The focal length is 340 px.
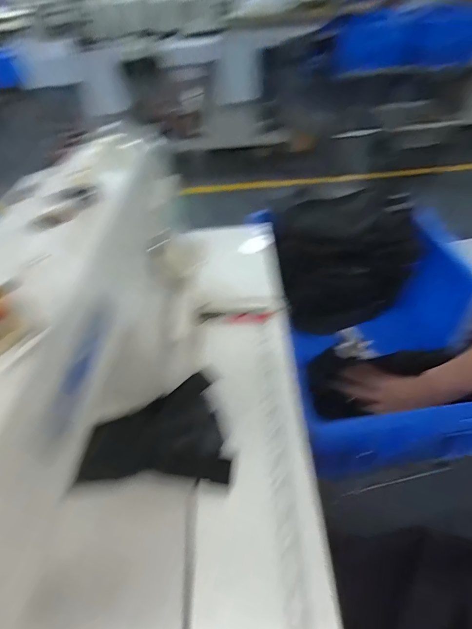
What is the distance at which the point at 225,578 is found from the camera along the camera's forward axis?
27.8 centimetres

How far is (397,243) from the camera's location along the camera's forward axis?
643 mm

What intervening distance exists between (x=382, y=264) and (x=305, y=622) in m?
0.582

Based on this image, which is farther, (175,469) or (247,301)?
(247,301)

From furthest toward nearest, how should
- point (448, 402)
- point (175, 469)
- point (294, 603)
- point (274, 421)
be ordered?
point (448, 402) → point (274, 421) → point (175, 469) → point (294, 603)

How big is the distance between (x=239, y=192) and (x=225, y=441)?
2.199 metres

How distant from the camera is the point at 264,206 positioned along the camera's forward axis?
7.916 ft

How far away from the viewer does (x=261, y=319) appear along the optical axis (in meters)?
0.470

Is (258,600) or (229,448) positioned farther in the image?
(229,448)

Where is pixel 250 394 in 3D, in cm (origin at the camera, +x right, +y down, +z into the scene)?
(1.7, 9.1, 39.3)

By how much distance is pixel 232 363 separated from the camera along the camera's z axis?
0.423m

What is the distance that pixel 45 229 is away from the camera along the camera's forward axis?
258 mm

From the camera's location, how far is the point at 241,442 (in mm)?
351

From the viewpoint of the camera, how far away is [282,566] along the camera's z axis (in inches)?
11.09

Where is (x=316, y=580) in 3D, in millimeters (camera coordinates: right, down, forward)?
(64, 212, 274)

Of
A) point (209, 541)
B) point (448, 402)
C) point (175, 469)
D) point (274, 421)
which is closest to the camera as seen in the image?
point (209, 541)

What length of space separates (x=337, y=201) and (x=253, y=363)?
448 mm

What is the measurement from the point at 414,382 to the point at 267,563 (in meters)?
0.364

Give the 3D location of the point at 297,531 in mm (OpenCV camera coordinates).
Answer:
(53, 187, 297)

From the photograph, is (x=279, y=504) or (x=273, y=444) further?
(x=273, y=444)

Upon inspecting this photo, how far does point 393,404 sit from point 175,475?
37.1 cm

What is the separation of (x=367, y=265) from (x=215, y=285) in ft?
1.107

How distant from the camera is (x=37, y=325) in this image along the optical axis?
192 mm
